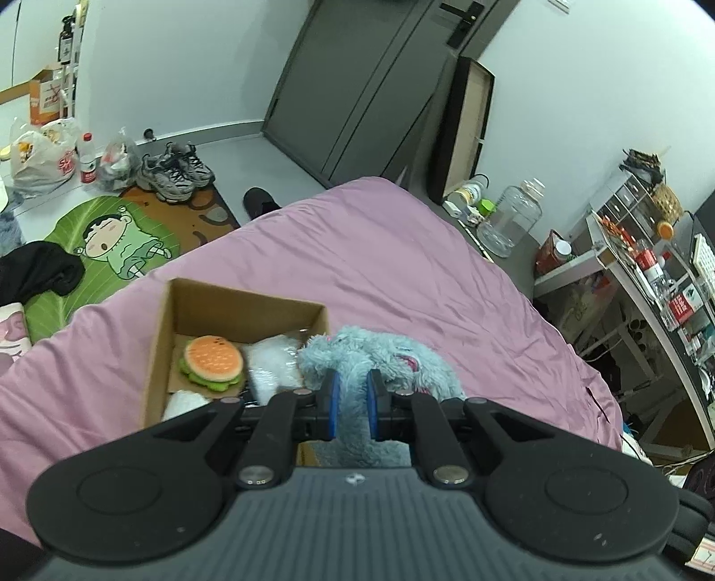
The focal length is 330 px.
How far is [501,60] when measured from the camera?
816 millimetres

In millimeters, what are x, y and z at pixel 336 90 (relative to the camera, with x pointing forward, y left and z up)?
(1208, 74, 870)

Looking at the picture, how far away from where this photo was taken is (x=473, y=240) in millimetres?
784

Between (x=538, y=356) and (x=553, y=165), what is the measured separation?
71.3 centimetres

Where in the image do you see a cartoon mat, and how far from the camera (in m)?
(116, 241), 0.809 m

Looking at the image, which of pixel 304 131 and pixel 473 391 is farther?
pixel 304 131

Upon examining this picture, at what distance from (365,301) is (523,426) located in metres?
0.39

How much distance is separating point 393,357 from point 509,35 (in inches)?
46.52

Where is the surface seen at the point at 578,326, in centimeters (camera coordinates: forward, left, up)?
(89.5, -72.5, -9.3)

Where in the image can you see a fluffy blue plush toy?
[380, 352]

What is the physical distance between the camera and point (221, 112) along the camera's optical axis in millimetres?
1225

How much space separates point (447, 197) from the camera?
2.843 ft

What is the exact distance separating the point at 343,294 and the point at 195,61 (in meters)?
1.15

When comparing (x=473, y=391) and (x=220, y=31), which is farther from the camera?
(x=220, y=31)

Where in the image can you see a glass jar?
[510, 219]

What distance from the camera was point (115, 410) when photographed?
0.24m

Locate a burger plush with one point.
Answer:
(211,362)

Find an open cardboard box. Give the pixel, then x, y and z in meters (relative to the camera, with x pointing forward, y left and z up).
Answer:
[178, 308], at (0.288, 0.168, -0.010)

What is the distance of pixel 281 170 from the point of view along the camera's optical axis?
139.4 cm

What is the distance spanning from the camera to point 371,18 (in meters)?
0.96

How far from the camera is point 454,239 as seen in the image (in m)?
0.66

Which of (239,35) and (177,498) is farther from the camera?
(239,35)

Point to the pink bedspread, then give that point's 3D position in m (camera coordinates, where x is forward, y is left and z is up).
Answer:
[402, 267], at (0.543, -0.080, 0.048)
